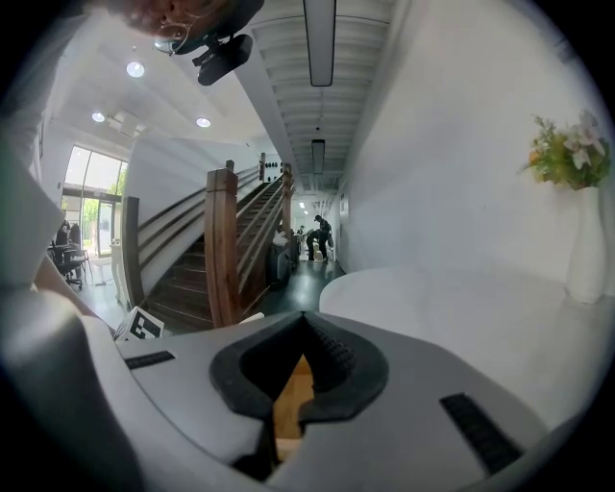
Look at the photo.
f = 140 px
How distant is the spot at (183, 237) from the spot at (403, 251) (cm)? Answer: Looks like 284.9 centimeters.
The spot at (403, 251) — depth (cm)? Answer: 95.7 centimeters.
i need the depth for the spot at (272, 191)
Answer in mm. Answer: Estimated at 2438 millimeters.
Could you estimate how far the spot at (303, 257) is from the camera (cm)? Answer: Maybe 425.5 centimeters.
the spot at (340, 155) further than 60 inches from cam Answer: yes
